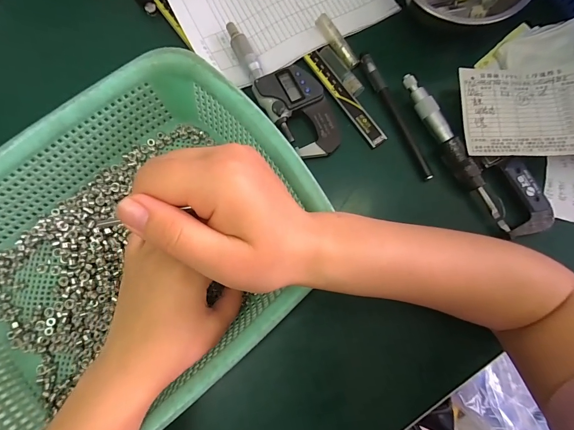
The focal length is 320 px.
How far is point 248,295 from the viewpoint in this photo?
281 millimetres

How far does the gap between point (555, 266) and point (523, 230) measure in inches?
2.45

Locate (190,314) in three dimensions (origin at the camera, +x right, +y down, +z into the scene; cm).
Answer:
(-6.4, 6.6, 20.9)

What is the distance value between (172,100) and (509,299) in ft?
0.978

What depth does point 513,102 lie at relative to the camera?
0.299 m

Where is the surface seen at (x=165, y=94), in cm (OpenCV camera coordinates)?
(-10.4, -10.3, 27.2)

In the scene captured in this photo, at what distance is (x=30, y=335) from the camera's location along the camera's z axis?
0.267 meters

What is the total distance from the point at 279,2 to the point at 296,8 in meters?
0.020

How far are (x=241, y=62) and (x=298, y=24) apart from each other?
0.072m

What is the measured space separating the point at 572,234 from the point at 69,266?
456 mm

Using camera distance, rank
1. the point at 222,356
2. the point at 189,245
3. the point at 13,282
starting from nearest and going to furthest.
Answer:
1. the point at 189,245
2. the point at 222,356
3. the point at 13,282

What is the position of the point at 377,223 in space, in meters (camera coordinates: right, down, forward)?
(0.058, 0.005, 0.207)

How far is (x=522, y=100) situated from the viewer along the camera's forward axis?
11.79 inches

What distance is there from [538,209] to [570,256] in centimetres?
5.6

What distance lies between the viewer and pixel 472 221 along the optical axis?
31.2 centimetres

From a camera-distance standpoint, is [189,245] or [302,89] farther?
[302,89]

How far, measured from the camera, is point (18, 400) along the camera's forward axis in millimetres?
242

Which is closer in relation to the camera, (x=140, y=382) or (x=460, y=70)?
(x=140, y=382)

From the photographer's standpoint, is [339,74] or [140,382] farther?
[339,74]

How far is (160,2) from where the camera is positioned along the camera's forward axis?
33.3cm

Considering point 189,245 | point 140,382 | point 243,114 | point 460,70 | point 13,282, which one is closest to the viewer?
point 189,245

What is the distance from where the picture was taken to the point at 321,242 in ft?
0.585

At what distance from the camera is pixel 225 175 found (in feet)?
0.466
